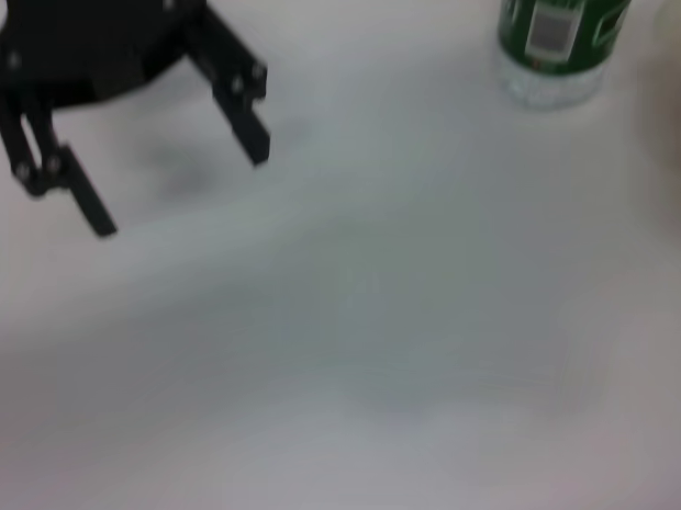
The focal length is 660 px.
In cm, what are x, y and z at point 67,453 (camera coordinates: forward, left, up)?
(30.0, 12.1, -8.9)

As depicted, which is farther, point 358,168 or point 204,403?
point 358,168

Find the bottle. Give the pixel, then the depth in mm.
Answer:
[558, 41], 312 mm

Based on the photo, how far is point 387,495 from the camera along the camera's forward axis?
0.280 metres

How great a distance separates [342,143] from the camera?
36.0cm

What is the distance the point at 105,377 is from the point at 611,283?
0.786ft

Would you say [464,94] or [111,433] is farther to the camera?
[464,94]

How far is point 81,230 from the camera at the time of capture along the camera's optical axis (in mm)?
350

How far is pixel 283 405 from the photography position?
30.0 centimetres

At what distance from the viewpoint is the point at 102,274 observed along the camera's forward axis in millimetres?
338

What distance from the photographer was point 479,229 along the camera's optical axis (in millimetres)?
329

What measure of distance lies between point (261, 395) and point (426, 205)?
125 millimetres

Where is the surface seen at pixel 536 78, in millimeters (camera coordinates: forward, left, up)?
(340, -100, 90)

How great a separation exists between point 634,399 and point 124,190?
0.270 m

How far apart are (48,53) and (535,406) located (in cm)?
23.6

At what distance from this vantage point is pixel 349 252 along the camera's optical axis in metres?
0.331

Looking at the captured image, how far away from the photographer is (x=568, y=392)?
0.291 metres
